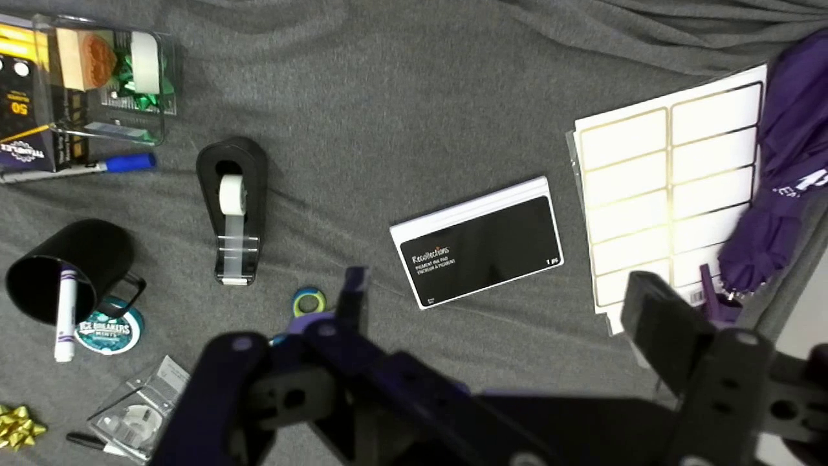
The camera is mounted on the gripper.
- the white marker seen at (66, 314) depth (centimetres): 47
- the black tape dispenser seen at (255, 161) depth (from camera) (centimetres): 49
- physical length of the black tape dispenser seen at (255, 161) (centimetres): 16
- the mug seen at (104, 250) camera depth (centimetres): 51
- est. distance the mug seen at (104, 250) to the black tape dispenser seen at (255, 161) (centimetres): 19
